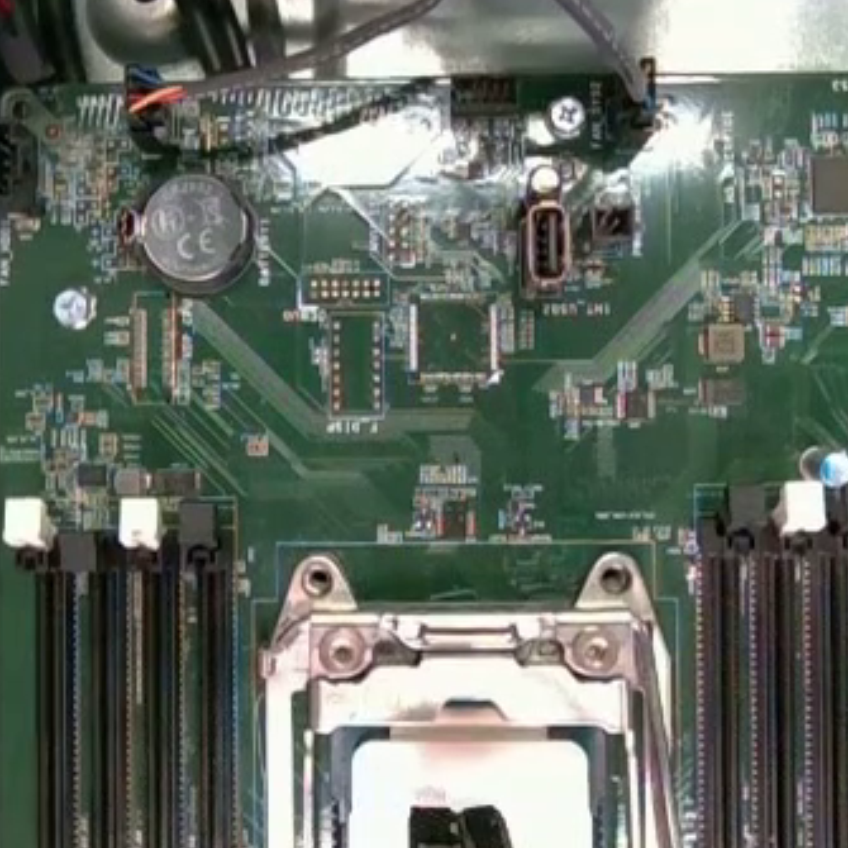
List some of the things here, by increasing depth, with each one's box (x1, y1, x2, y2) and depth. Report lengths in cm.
- silver screw: [572, 630, 618, 673]; 18.3 cm
- silver coin cell battery: [137, 175, 256, 296]; 18.6 cm
- silver screw: [547, 96, 587, 139]; 18.9 cm
- silver screw: [53, 289, 96, 332]; 19.1 cm

